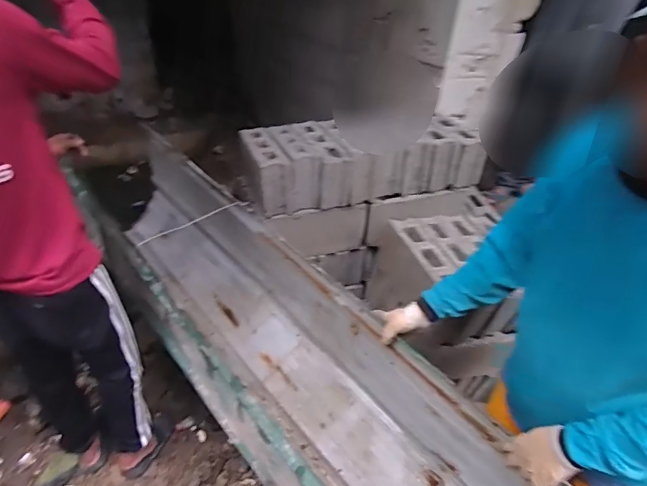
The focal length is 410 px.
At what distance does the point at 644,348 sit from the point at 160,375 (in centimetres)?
146.9

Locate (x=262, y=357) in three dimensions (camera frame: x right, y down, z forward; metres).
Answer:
(-0.210, 0.391, 1.352)

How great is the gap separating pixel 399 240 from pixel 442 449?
610mm

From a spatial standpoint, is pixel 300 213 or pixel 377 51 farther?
pixel 377 51

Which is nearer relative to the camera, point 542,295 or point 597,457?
point 597,457

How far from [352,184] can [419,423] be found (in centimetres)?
74.7

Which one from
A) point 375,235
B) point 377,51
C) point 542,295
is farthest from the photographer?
point 377,51

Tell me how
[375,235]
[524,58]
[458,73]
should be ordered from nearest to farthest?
[375,235]
[458,73]
[524,58]

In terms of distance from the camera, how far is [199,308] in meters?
1.48

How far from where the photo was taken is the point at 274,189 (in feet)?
4.22

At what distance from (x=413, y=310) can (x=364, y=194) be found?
0.53 metres

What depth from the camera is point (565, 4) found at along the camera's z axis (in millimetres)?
1786

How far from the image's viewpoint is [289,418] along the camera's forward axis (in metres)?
1.24

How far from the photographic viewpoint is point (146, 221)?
1.73 m

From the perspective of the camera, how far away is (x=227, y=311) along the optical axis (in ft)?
4.80

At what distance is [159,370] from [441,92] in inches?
64.02

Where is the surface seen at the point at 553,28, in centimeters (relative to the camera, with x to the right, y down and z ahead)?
(93.3, -87.4, 182.3)

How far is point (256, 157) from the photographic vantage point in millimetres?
1330

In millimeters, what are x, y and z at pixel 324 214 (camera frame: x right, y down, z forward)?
(-2, -95, 1394)

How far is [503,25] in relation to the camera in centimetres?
167.2

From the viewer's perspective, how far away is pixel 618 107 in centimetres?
62.2

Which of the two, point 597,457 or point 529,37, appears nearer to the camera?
point 597,457

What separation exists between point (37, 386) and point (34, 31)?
0.90m
